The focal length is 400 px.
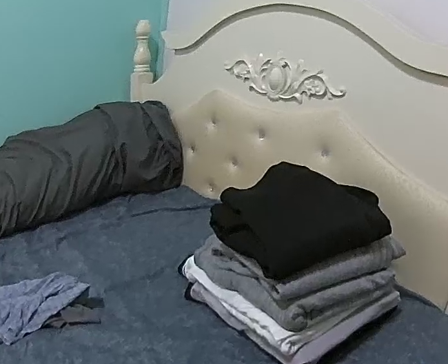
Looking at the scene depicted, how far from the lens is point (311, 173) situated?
2.176ft

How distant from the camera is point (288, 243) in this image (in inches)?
20.14

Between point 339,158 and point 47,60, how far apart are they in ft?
3.476

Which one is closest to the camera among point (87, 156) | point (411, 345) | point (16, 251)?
point (411, 345)

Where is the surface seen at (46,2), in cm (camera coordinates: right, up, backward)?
(-64.4, 65.4, -120.7)

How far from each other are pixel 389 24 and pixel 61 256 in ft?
2.962

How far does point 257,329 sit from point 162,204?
0.673 meters

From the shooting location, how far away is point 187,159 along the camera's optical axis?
1.269 m

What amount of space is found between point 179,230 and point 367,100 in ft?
1.872

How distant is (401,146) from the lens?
28.34 inches

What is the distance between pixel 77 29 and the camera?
4.313 feet

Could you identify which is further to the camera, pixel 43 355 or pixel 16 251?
pixel 16 251

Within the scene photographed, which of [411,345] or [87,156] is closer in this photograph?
[411,345]

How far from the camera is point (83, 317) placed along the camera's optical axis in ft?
2.296

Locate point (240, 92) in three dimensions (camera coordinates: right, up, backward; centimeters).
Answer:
(3.9, 24.1, -105.4)

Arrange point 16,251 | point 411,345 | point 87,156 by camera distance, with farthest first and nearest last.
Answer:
point 87,156 > point 16,251 > point 411,345

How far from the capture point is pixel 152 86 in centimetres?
141.1

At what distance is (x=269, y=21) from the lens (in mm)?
935

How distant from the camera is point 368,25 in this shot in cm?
71.9

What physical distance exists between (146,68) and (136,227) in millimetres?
690

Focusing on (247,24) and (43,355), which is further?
(247,24)

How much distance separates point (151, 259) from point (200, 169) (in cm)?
38.5

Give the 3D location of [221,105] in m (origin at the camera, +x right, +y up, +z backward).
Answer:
(-0.013, 0.214, -1.105)
